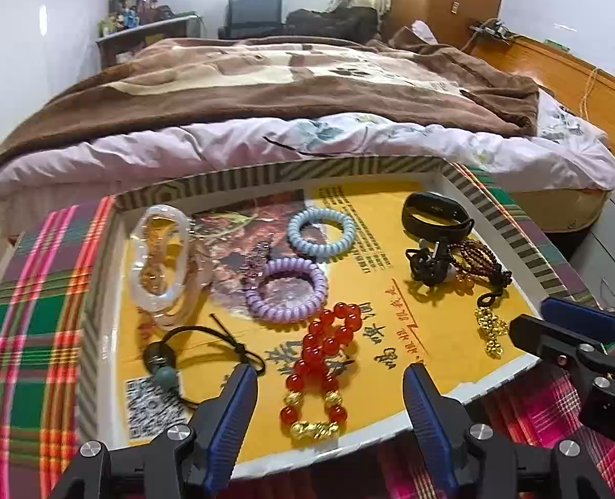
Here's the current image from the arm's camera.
The camera is separated from the brown blanket near (285, 81) by 781 mm.
The distance from the camera to the corded jade pendant near (166, 365) is 156 mm.
Along the camera's viewing axis, pixel (160, 132) is 530 mm out.
